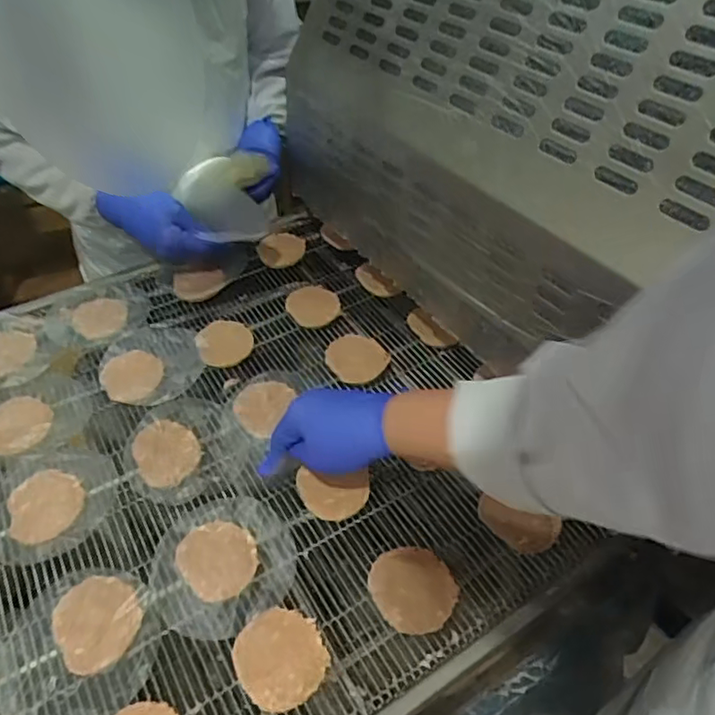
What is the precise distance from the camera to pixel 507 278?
54.8 cm

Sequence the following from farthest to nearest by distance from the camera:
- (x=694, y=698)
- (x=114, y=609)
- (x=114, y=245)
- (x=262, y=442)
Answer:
(x=114, y=245)
(x=262, y=442)
(x=114, y=609)
(x=694, y=698)

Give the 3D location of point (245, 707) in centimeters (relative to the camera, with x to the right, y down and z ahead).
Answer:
(-8.2, 25.7, 43.7)

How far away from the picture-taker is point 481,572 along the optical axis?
509mm

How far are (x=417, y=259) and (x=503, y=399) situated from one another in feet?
0.89

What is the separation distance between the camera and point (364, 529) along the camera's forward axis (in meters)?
0.54

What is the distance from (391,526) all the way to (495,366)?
191mm

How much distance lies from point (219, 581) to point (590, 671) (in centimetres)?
45.2

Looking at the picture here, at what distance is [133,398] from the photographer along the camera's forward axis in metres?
0.64

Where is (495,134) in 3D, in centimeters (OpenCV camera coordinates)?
(12.3, -19.7, 52.8)

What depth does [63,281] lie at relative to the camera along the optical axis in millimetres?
2422

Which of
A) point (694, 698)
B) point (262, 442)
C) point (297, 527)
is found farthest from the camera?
point (262, 442)

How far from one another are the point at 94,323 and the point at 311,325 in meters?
0.26

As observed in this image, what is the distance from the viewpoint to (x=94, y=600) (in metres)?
0.48

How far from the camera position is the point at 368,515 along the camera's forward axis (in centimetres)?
54.8

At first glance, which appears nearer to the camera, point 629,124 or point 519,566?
point 629,124

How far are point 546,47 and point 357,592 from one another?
0.48 m

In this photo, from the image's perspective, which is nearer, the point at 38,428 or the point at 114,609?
the point at 114,609

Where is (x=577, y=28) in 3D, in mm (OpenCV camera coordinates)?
(179, -267, 484)

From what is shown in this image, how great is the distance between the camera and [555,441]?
1.261ft

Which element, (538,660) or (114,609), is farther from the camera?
(538,660)

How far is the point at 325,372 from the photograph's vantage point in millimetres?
677

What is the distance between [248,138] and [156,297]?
25.7 cm
